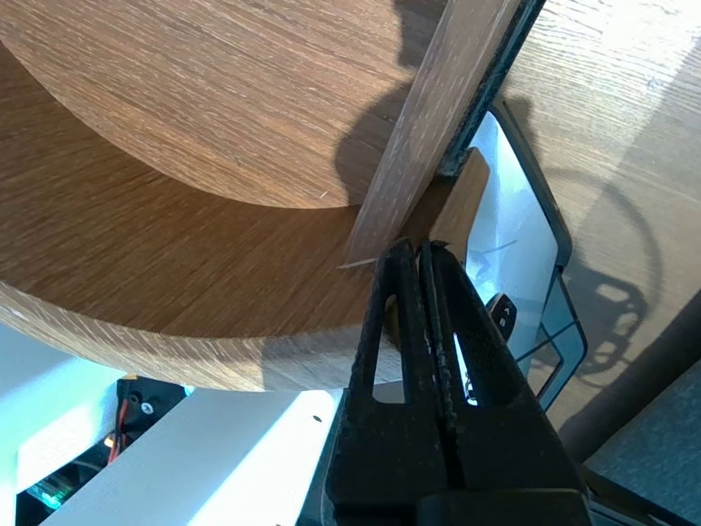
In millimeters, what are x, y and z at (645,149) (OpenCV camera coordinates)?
(362, -139, 578)

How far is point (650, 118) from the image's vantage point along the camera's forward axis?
562 mm

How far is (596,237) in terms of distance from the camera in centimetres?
64.3

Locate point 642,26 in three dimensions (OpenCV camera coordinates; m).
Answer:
(0.329, -0.266, 0.530)

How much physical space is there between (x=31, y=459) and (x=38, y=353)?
0.217 feet

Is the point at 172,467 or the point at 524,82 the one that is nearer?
the point at 172,467

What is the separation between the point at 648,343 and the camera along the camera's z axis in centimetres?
67.1

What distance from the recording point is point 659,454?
0.543 metres

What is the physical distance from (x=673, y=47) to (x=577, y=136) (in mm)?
132

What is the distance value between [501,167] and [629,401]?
0.518 m

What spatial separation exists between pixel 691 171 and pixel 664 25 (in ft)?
0.561

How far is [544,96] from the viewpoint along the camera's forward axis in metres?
0.598

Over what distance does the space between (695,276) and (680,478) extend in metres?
0.262

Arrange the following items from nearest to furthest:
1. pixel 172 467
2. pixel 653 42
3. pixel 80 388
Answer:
pixel 172 467, pixel 80 388, pixel 653 42

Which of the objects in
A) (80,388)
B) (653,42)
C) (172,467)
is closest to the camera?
(172,467)

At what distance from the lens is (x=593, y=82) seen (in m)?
0.570

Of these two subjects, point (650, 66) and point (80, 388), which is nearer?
point (80, 388)

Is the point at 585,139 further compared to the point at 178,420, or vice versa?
the point at 585,139

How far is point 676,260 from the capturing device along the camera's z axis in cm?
61.3

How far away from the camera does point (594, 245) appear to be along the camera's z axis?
25.50 inches

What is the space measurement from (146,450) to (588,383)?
70.4cm

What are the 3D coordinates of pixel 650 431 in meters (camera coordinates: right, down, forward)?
(0.370, 0.208, 0.579)

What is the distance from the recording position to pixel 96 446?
35.0 cm
